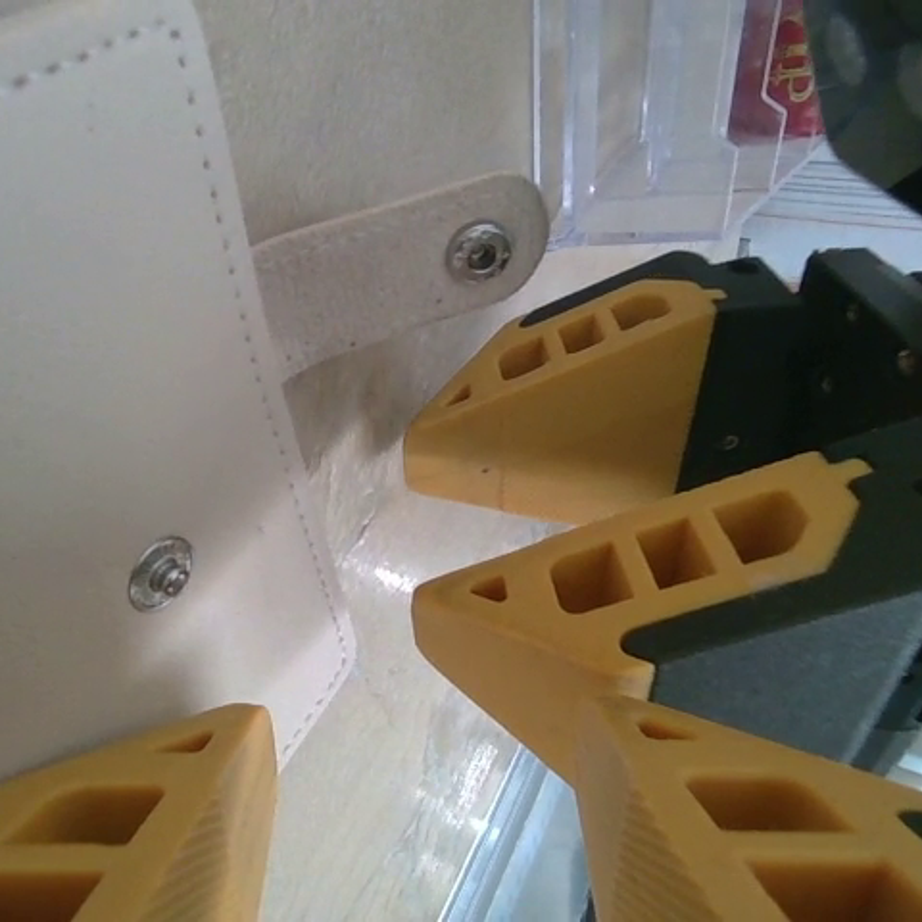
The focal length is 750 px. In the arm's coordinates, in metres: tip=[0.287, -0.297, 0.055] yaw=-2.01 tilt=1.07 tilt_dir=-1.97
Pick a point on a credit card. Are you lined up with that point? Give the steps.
Credit card: pixel (771, 77)
Spot straight below the gripper: (256, 662)
Gap right in the picture ≈ 0.209 m
Gap up in the picture ≈ 0.083 m
Picture right, in the arm's axes = (cos(yaw), sin(yaw)) = (cos(-2.01), sin(-2.01)) = (-0.425, -0.905)
Picture up, in the arm's axes = (-sin(yaw), cos(yaw)) = (0.905, -0.425)
Move = gap right * picture right + gap up * picture up = 0.209 * (-0.425, -0.905) + 0.083 * (0.905, -0.425) = (-0.014, -0.224) m
New position = tip + move = (0.287, -0.297) + (-0.014, -0.224) = (0.273, -0.521) m
Distance to move = sqrt((-0.014)^2 + (-0.224)^2) = 0.224 m
Lined up (within 0.02 m)? 0.224 >= 0.02, so no
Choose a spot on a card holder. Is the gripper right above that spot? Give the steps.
Card holder: pixel (650, 116)
Spot straight below the gripper: (256, 662)
Gap right in the picture ≈ 0.216 m
Gap up in the picture ≈ 0.072 m
Picture right, in the arm's axes = (cos(yaw), sin(yaw)) = (cos(-2.01), sin(-2.01)) = (-0.425, -0.905)
Picture up, in the arm's axes = (-sin(yaw), cos(yaw)) = (0.905, -0.425)
Move = gap right * picture right + gap up * picture up = 0.216 * (-0.425, -0.905) + 0.072 * (0.905, -0.425) = (-0.027, -0.226) m
New position = tip + move = (0.287, -0.297) + (-0.027, -0.226) = (0.260, -0.523) m
Distance to move = sqrt((-0.027)^2 + (-0.226)^2) = 0.228 m
Lined up (within 0.02 m)? 0.228 >= 0.02, so no
